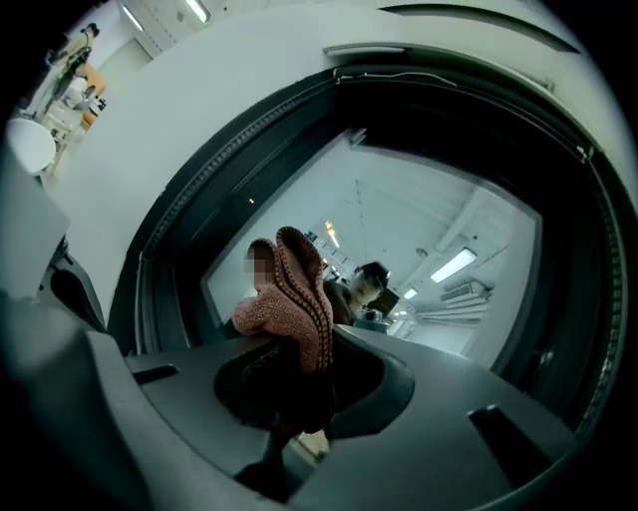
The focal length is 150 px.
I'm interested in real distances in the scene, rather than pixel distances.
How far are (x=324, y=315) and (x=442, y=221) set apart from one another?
2.211 meters

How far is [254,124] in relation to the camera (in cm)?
27.6

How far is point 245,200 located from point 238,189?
0.037 m

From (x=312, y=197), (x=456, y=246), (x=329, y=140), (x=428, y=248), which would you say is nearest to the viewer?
(x=329, y=140)

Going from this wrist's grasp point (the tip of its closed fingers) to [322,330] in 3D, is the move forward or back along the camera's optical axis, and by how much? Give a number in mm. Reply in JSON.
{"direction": "back", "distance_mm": 21}

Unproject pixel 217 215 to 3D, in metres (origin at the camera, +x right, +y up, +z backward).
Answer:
(-0.265, 0.096, -0.340)

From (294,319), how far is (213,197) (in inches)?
14.83

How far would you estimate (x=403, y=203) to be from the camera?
1933 millimetres

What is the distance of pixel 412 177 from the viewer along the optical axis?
1.520 meters

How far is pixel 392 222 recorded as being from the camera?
8.005ft

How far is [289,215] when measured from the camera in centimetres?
52.5

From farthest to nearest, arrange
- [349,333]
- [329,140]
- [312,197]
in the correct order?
[312,197]
[329,140]
[349,333]

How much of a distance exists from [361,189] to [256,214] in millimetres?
2391

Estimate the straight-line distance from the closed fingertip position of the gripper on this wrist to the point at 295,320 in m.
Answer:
0.031

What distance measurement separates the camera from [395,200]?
2020mm

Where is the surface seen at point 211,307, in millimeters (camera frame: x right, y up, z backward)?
(-287, -148, -335)

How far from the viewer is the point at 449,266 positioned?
1.698m

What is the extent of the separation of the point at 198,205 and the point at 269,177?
0.656 ft

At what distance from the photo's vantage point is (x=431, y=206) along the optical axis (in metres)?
1.588

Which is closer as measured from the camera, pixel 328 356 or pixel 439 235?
pixel 328 356

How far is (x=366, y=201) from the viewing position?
2563mm

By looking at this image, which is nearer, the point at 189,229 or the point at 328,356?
the point at 328,356

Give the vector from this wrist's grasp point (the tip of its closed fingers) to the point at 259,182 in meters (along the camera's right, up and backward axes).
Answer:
(-0.159, 0.245, -0.268)

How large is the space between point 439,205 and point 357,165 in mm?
1524

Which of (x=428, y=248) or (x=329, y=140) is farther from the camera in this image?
(x=428, y=248)

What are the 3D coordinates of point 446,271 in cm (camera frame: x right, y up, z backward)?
(185.1, -29.2, -182.2)

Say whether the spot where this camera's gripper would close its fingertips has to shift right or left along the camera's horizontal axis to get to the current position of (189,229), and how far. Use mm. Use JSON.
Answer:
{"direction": "left", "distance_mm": 317}
